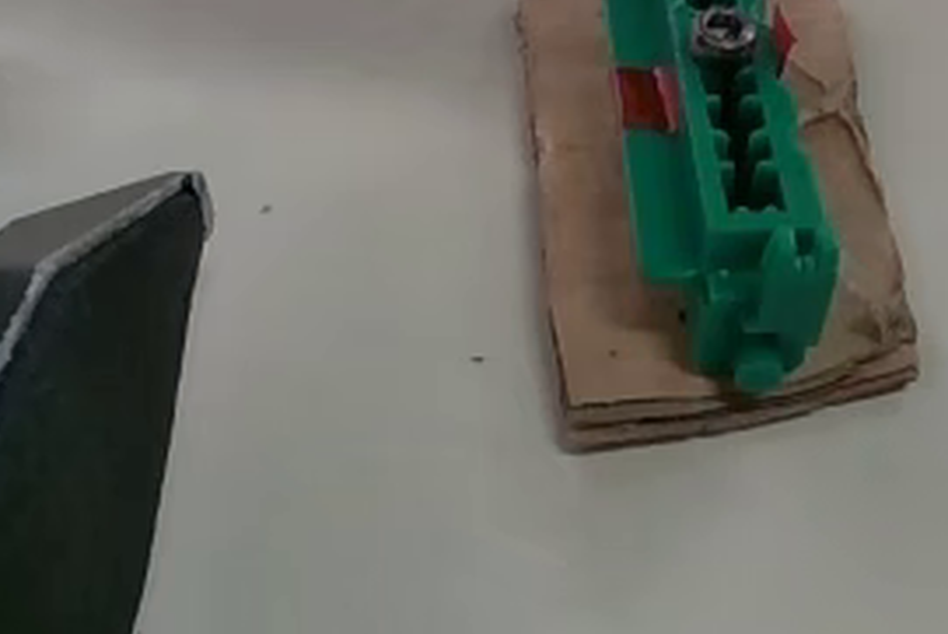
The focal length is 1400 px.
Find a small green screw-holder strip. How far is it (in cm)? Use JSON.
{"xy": [725, 204], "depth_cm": 9.6}
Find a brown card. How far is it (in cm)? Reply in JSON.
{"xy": [631, 390], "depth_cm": 9.9}
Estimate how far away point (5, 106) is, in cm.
12.3
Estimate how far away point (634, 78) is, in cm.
11.1
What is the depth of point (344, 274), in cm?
10.9
